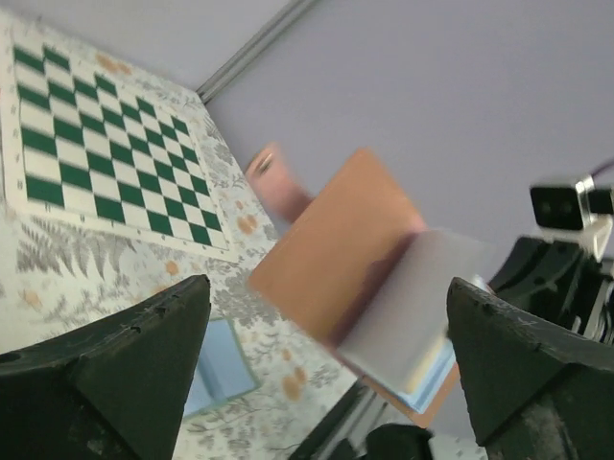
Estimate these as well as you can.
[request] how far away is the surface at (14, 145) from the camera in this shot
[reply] From where the picture was taken, the surface at (14, 145) is about 45.7 cm away.
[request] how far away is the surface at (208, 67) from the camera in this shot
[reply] From where the picture was taken, the surface at (208, 67) is about 90.0 cm away.
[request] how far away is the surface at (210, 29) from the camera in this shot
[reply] From where the picture was taken, the surface at (210, 29) is about 80.4 cm away.
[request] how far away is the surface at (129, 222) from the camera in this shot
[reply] From where the picture was taken, the surface at (129, 222) is about 52.7 cm away.
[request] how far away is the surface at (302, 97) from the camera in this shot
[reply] From where the picture was taken, the surface at (302, 97) is about 87.0 cm away.
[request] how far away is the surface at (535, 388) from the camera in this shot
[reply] From where the picture was taken, the surface at (535, 388) is about 8.0 cm away.
